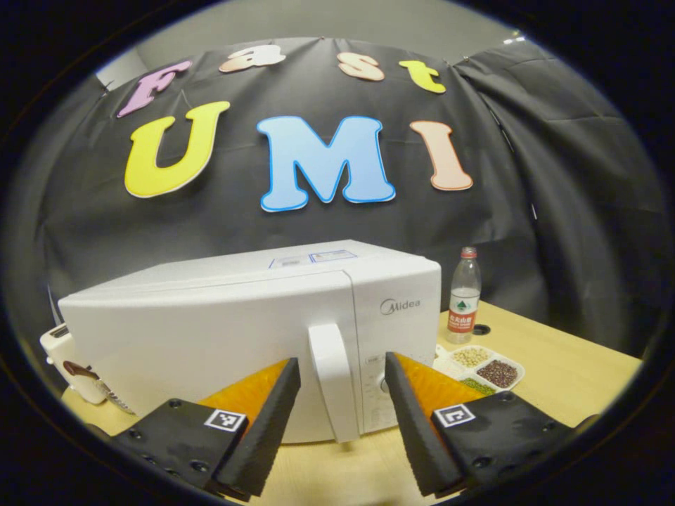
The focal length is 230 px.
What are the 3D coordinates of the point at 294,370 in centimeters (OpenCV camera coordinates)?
(-2.8, 8.6, 12.5)

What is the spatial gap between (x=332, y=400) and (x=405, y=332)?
8.3 centimetres

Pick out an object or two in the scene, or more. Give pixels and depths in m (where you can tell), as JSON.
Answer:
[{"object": "white microwave", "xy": [222, 330], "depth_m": 0.137}, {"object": "wooden table", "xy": [560, 372]}, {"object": "white appliance", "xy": [58, 348]}, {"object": "red label", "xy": [461, 323], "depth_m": 0.396}, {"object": "control panel", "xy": [397, 330], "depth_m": 0.163}]

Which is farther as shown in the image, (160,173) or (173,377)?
(160,173)

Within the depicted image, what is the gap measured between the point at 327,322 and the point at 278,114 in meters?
0.64

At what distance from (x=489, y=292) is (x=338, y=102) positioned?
2.843 ft

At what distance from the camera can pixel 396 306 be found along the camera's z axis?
15.9 centimetres

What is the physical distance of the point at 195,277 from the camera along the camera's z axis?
0.18m

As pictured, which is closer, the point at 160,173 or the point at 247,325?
the point at 247,325

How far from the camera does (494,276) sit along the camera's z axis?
0.64m

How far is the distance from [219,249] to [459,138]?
0.92 m

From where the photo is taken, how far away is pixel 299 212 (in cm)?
53.9

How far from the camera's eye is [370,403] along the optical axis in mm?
171

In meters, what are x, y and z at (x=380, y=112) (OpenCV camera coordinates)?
(0.142, -0.522, 0.593)

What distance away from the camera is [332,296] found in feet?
0.49

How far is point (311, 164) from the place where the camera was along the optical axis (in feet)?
1.76

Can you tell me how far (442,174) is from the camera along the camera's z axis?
637 mm

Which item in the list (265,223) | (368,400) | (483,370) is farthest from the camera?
(265,223)
